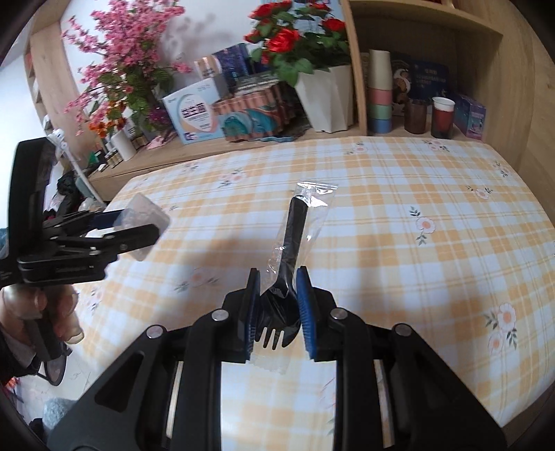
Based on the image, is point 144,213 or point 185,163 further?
point 185,163

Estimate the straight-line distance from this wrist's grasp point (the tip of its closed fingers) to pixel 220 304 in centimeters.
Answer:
14.2

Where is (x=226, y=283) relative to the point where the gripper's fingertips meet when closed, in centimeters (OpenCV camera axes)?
(-6.6, 4.1, 12.6)

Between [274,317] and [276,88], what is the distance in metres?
0.623

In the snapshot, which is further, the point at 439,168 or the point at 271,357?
the point at 439,168

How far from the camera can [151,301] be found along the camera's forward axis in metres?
0.256

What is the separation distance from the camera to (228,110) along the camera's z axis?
1.866ft

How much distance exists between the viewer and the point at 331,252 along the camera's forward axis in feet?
0.831

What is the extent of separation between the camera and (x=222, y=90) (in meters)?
0.620

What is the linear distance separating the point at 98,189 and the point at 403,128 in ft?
6.462

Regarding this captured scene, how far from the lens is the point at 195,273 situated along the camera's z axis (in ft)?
0.910

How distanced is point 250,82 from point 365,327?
0.778 metres

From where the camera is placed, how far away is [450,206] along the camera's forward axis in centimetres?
25.0

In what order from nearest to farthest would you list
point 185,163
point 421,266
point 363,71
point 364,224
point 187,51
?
point 421,266
point 364,224
point 363,71
point 185,163
point 187,51

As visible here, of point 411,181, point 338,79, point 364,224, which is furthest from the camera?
point 338,79

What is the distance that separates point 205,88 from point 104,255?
2.283ft

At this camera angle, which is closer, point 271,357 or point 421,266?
point 271,357

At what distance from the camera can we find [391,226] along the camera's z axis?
0.257 metres

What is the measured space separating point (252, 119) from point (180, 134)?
0.411 m

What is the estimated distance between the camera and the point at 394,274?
0.211 meters

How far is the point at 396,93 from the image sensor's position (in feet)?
1.683

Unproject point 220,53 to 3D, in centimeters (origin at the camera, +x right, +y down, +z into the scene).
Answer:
(-20.9, -61.7, 58.1)

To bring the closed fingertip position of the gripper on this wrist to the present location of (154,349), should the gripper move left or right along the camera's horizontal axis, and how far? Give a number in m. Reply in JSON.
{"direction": "left", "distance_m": 0.042}

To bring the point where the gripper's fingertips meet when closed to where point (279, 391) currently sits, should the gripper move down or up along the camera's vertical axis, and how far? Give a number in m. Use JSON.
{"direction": "down", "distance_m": 0.122}

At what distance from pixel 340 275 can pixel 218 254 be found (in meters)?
0.167

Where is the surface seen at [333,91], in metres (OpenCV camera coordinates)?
(0.139, -0.327, 0.452)

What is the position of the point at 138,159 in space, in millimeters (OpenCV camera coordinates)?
(-762, -342, 955)
